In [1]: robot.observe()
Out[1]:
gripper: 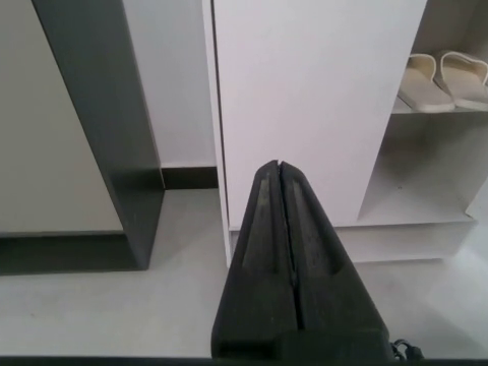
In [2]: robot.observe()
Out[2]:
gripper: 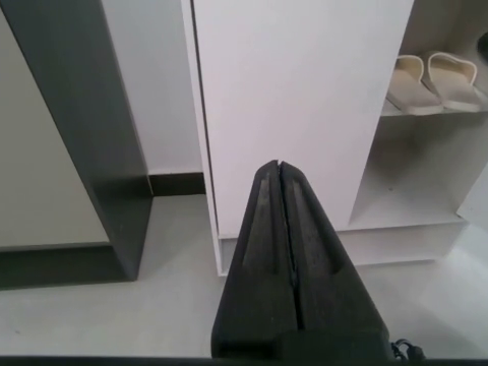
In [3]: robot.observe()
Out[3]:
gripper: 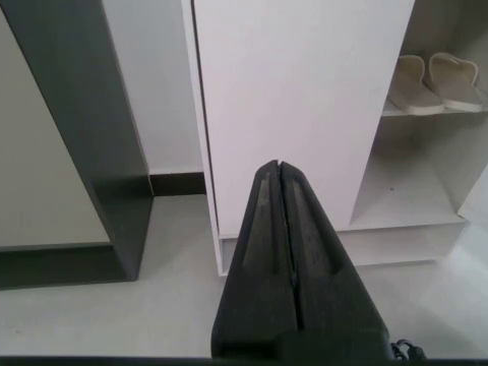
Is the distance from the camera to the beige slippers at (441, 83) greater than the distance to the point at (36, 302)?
No
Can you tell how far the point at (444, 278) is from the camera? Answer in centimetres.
Approx. 82.4 centimeters
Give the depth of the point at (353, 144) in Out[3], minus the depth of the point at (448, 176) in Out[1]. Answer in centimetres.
-27.7 centimeters
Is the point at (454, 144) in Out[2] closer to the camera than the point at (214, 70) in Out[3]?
No
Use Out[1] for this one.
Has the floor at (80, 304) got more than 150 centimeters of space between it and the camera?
No
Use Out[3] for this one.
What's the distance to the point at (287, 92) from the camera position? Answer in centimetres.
Approx. 49.1 centimeters
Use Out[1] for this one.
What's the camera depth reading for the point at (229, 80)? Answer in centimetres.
Approx. 49.0 centimeters
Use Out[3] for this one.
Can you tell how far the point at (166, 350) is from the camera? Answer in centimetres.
Approx. 71.2 centimeters
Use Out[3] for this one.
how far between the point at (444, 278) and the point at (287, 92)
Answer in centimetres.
Approx. 66.9 centimeters
